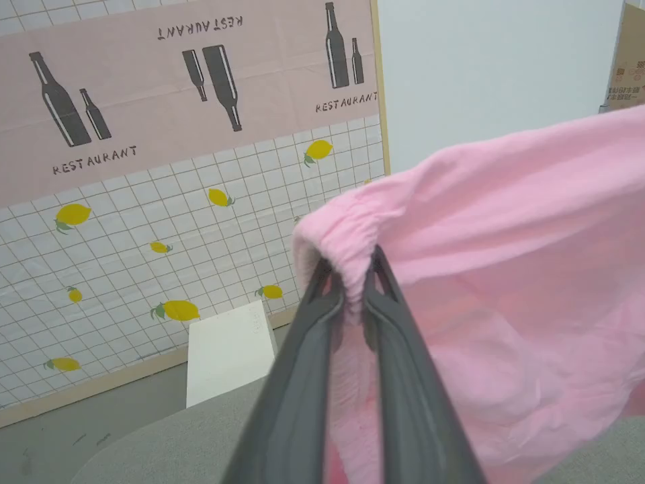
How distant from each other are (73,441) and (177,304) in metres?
0.460

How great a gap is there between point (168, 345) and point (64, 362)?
27.1 cm

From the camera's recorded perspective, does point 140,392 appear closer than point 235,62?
No

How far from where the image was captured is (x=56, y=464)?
86.6 centimetres

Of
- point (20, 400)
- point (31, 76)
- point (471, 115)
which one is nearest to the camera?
point (31, 76)

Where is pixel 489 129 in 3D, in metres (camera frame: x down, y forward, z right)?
(-0.434, 1.209, 0.640)

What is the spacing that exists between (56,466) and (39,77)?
3.102 ft

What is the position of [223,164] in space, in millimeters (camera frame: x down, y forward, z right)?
(-190, 802, -240)

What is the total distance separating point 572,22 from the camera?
109.7 centimetres

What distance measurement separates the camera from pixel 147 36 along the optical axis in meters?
0.638

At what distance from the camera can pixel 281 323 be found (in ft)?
3.586

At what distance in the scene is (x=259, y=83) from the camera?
74.0 centimetres

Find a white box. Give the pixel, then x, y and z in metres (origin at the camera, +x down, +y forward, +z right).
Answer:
(230, 359), at (0.304, 0.874, -0.240)

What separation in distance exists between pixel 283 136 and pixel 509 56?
2.933 ft

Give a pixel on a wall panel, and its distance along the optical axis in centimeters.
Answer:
[111,134], 69.8 centimeters

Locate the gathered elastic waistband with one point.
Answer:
(340, 232)

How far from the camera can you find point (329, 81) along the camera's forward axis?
30.87 inches

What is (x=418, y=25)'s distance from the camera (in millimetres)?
944

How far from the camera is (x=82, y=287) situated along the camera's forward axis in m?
0.842

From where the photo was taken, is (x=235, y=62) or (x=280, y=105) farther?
(x=280, y=105)
